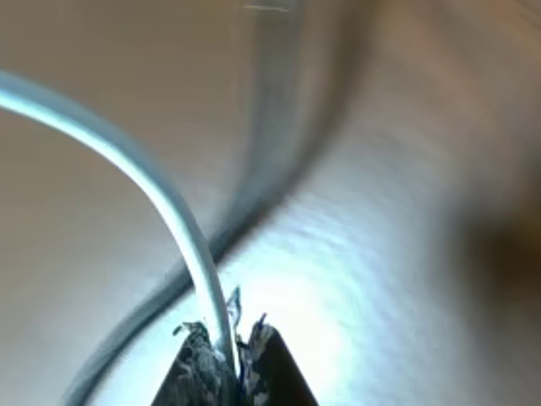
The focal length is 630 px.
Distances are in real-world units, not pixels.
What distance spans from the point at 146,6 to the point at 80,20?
22 mm

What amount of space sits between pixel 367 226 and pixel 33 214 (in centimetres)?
9.9

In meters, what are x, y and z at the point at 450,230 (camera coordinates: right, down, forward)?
(0.034, 0.005, 0.124)

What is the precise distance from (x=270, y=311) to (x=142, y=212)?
0.04 m

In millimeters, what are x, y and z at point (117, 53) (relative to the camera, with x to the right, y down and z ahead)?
(-40, -38, 158)

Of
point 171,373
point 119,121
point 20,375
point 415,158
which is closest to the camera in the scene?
point 171,373

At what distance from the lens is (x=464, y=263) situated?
0.12 meters

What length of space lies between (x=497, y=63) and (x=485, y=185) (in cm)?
2.3

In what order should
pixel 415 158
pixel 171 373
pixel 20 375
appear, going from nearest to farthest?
1. pixel 171 373
2. pixel 415 158
3. pixel 20 375

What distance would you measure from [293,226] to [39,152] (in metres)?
0.08

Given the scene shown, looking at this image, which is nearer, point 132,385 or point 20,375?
point 132,385

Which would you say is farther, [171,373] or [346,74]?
[346,74]

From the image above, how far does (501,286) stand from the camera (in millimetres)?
121

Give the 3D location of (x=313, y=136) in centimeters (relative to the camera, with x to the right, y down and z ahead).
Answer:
(0.9, -1.4, 13.5)

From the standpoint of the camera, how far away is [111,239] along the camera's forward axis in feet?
0.54

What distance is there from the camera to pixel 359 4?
0.13m

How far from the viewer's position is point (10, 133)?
179 millimetres

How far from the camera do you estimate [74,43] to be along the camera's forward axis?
6.46 inches

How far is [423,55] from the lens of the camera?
123mm

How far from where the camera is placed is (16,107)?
176mm

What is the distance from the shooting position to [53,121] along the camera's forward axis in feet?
0.56

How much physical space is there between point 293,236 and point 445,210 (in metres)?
0.03

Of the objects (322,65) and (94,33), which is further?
(94,33)
